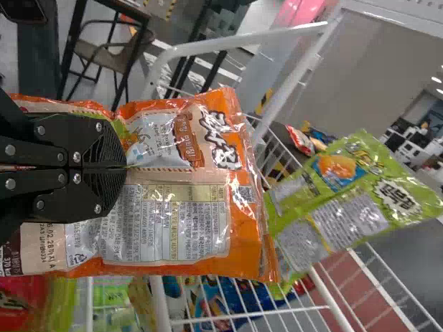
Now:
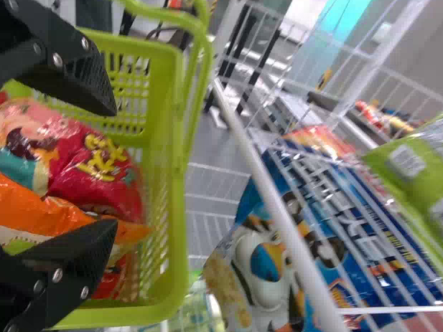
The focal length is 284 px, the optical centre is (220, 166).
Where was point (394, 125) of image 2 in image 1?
[317, 148]
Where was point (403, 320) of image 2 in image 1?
[253, 321]
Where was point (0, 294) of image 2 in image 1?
on the gripper
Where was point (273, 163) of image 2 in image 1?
hidden
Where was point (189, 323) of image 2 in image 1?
out of view
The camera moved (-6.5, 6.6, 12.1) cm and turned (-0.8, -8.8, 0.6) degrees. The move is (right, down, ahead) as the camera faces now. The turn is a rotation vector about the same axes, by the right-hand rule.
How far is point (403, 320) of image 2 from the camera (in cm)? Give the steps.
In image 1: (253, 321)
Lens distortion: small
With the camera's turn undone = (253, 321) rotated by (0.8, 8.8, -0.6) degrees = (300, 320)
Disparity in x = 300 - 403 = -103 px
Pixels from centre = 300 - 220 = 80 px
Depth = (focal length * move right - pixels from centre * move ahead) / disparity = (284 * (-6.5) - 80 * 12.1) / (-103) = (-1846 - 968) / (-103) = -2814 / (-103) = 27.3 cm
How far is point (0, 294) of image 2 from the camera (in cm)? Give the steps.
In image 1: it moves with the camera, so can't triangulate
Depth by eye ≈ 9.2 cm
